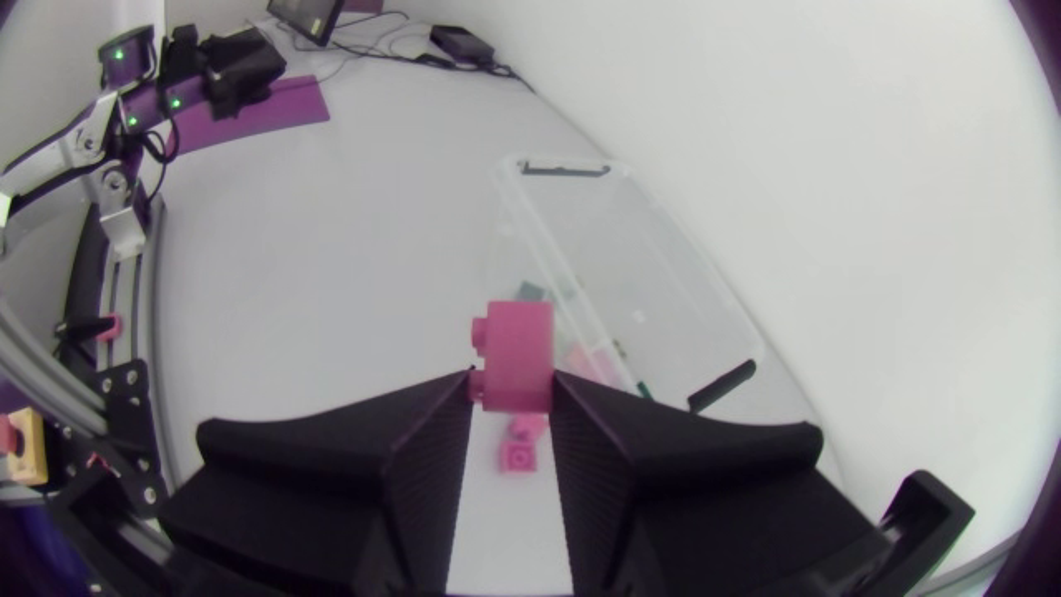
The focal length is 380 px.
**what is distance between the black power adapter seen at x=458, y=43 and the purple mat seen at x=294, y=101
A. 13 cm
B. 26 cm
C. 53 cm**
C

